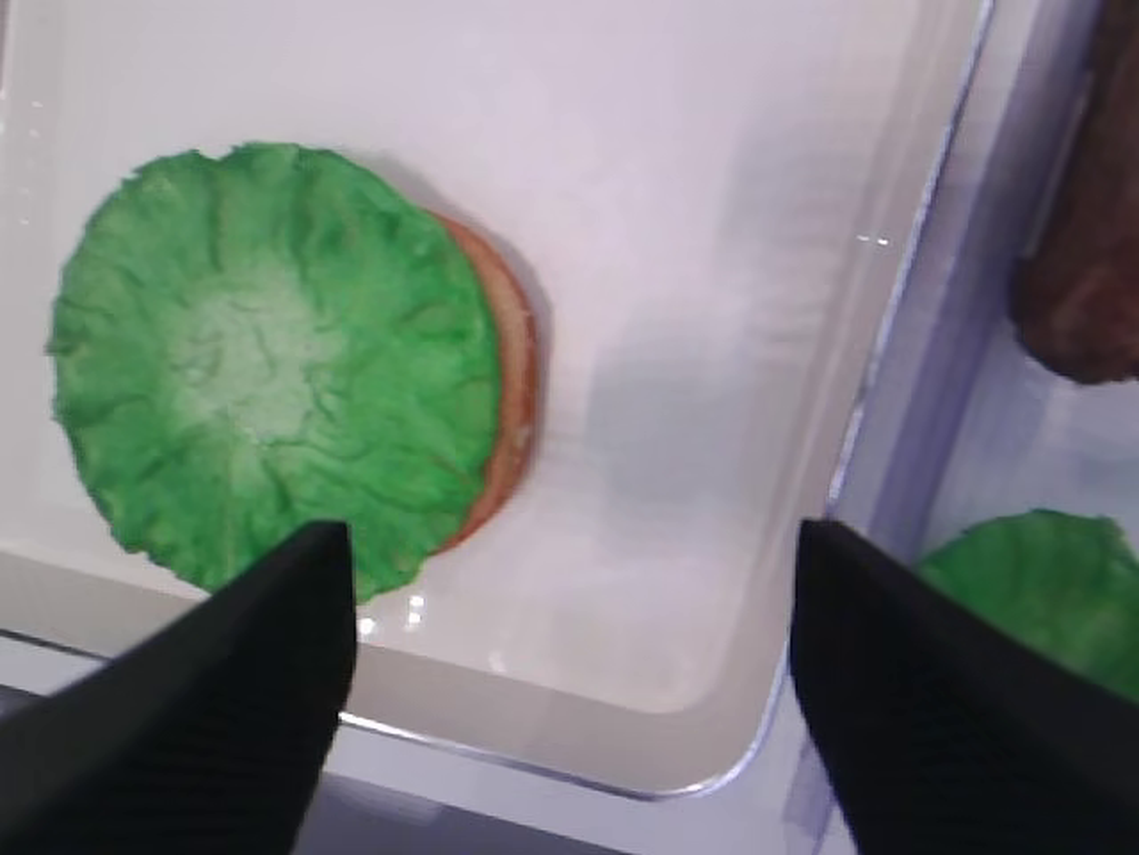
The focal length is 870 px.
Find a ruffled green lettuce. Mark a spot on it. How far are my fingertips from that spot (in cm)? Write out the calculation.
Where the fingertips would meet: pixel (571, 577), depth ~ 12.2 cm
Ruffled green lettuce: pixel (274, 348), depth ~ 22.1 cm
Ahead = object depth - fingertip depth = 22.1 - 12.2 = 9.9 cm
Right of the fingertips ~ -7.6 cm
Down from the fingertips ~ -3.8 cm
Total distance = sqrt(ahead**2 + right**2 + down**2) = sqrt(9.9**2 + (-7.6)**2 + (-3.8)**2) = 13.0 cm
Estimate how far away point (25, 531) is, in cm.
26.3
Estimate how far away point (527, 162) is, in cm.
22.8
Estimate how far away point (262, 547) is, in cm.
22.7
